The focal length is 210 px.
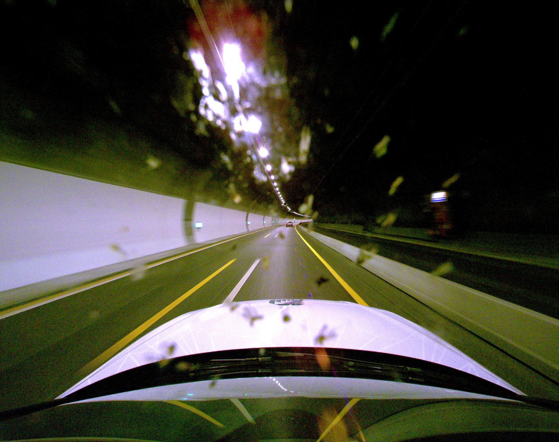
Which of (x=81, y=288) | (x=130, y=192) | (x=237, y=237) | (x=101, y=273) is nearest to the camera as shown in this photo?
(x=81, y=288)

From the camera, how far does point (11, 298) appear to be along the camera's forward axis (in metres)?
4.22

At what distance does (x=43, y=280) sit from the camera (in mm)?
5553

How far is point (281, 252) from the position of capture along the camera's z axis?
34.0 feet

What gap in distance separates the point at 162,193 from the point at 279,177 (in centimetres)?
2044

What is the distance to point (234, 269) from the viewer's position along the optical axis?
22.0 ft

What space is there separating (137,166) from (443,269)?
11.8m

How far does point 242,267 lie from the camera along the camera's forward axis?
22.7 feet

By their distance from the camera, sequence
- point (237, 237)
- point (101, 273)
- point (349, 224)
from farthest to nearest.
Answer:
point (349, 224) > point (237, 237) > point (101, 273)

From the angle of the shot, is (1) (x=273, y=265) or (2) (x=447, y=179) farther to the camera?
(2) (x=447, y=179)

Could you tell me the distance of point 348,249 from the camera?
838 cm

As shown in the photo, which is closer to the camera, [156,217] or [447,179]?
[156,217]

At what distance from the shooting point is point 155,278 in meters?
5.69

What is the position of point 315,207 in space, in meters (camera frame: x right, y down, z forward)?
(10.47, -3.87, 67.47)

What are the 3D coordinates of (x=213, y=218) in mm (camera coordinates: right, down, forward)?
(-6526, -117, 19533)

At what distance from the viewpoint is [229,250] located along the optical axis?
11.2m

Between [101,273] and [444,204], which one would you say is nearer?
[101,273]

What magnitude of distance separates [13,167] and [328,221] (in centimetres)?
5233

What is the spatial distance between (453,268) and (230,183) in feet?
56.7

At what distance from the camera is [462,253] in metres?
9.17

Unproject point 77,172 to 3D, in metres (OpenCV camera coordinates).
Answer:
(-6.46, -1.46, 6.56)

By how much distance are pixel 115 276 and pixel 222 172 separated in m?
11.6

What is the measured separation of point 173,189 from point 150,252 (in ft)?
12.3
